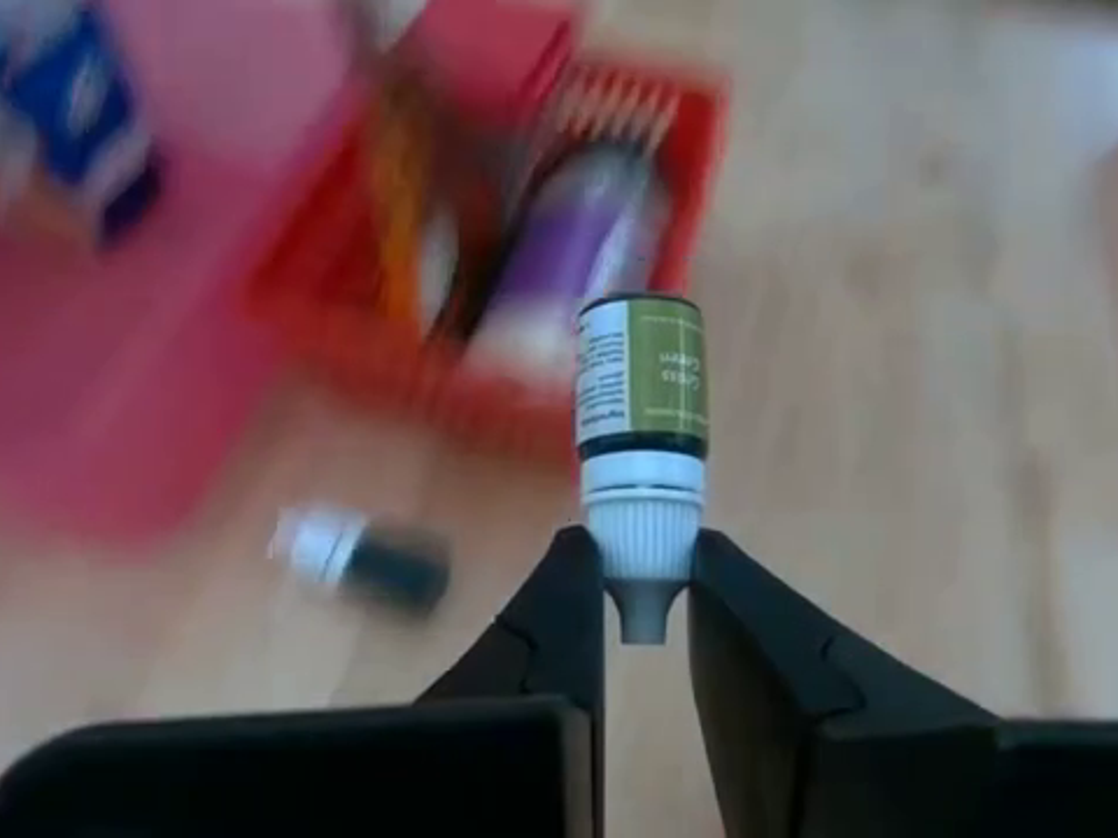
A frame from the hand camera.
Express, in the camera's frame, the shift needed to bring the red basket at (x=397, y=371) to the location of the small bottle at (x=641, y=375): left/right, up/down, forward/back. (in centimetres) right by 5.8, down by 0.8, back by 10.5
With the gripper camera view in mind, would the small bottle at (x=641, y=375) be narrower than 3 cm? yes
